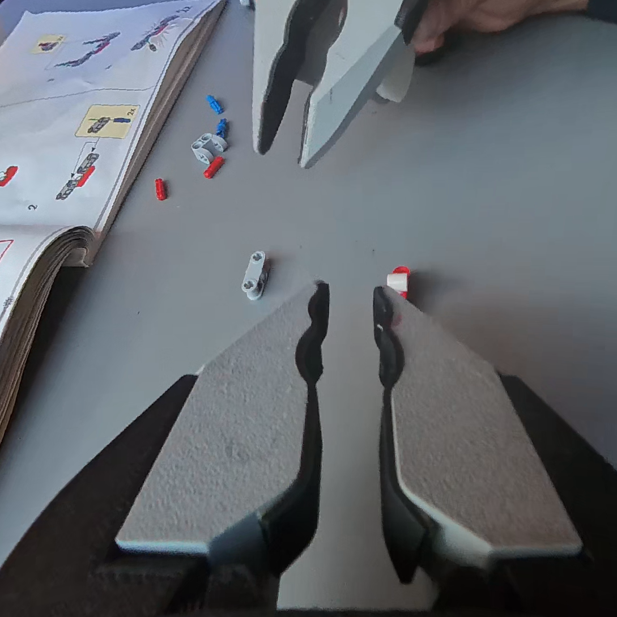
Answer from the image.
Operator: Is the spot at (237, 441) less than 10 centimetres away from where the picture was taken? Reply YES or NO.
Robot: YES.
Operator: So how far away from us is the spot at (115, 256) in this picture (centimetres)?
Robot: 26.0
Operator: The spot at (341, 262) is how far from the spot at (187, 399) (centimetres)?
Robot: 13.8
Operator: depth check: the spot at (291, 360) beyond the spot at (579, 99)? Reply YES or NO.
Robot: NO.
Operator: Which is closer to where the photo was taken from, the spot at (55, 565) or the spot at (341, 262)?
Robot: spot at (55, 565)
